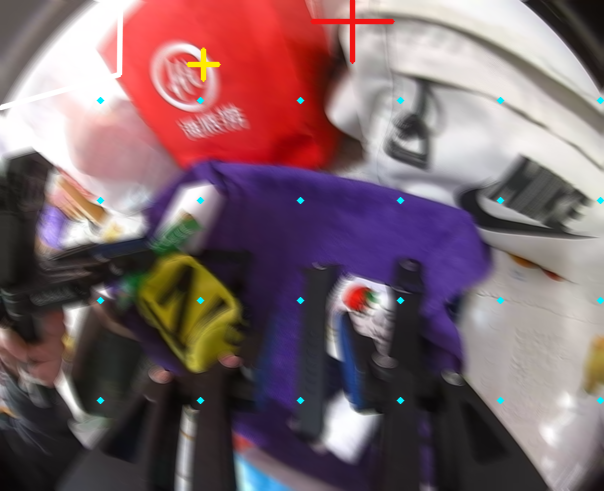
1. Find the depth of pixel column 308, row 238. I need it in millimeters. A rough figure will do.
210 millimetres
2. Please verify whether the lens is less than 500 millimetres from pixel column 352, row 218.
yes
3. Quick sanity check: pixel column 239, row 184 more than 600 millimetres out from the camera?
no
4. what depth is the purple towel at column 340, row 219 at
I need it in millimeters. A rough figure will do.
209 millimetres
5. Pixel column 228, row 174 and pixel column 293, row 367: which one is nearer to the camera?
pixel column 293, row 367
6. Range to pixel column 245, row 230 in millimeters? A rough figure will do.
231 millimetres
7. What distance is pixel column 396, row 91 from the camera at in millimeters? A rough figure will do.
126 millimetres
